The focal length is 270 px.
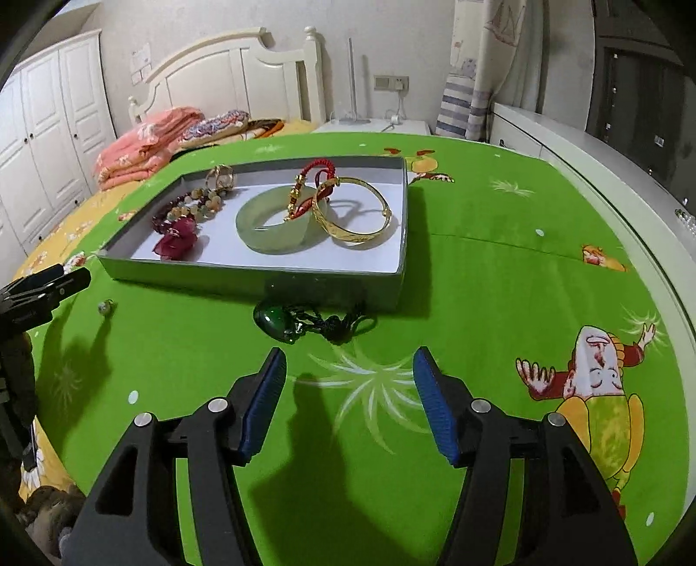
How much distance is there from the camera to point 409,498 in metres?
0.088

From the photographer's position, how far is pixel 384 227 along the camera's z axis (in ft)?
0.663

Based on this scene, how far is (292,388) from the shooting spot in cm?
12.9

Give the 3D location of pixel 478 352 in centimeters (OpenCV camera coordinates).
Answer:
(7.1, 3.6, 13.4)

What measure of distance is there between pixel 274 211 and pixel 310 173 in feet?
0.227

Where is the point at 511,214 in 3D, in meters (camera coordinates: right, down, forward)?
(0.161, -0.073, 0.227)

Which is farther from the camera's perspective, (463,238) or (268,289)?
(463,238)

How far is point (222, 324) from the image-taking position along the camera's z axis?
6.27 inches

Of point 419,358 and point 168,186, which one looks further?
point 168,186

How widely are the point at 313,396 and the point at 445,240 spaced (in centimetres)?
15.1

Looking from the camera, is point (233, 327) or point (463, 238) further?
point (463, 238)

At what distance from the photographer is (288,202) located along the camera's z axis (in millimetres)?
239

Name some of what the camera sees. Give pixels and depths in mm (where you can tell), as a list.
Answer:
- green bed cover [479,270]: 177 mm
- grey tray [261,279]: 151 mm
- jade bangle [272,227]
- dark green pendant [276,325]: 152 mm

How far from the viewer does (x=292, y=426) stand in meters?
0.115

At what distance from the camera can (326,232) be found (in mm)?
193

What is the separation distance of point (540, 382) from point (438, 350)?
0.064 m

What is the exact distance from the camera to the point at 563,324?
138 millimetres

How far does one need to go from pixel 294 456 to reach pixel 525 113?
2.807ft
